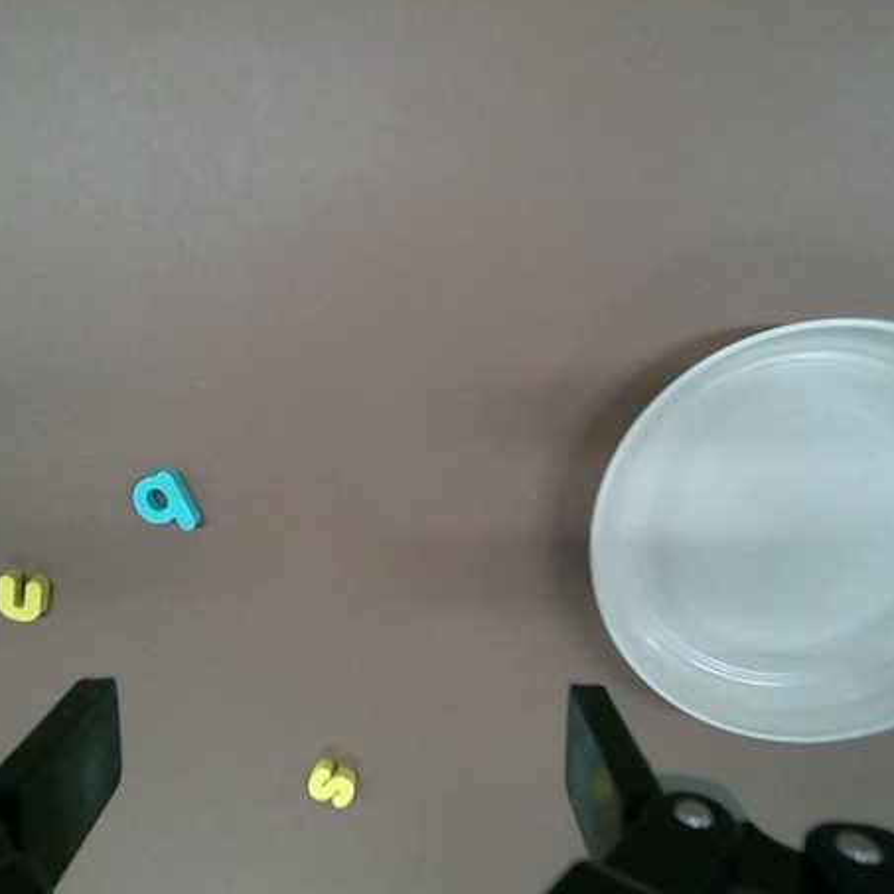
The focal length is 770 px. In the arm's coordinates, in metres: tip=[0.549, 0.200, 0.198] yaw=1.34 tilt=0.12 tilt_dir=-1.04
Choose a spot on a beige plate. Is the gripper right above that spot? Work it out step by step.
Beige plate: pixel (810, 529)
Spot straight below the gripper: (410, 461)
Offset right in the image ≈ 0.187 m
Offset up in the image ≈ -0.029 m
Image right, in the arm's axes = (cos(yaw), sin(yaw)) = (cos(1.34), sin(1.34)) = (0.229, 0.973)
Image up, in the arm's axes = (-sin(yaw), cos(yaw)) = (-0.973, 0.229)
Move = offset right × image right + offset up × image up = 0.187 × (0.229, 0.973) + (-0.029) × (-0.973, 0.229) = (0.071, 0.175) m
Goal = tip + move = (0.549, 0.200) + (0.071, 0.175) = (0.620, 0.375) m
Distance to move = √(0.071² + 0.175²) = 0.189 m
Lined up (within 0.02 m)? 0.189 ≥ 0.02, so no
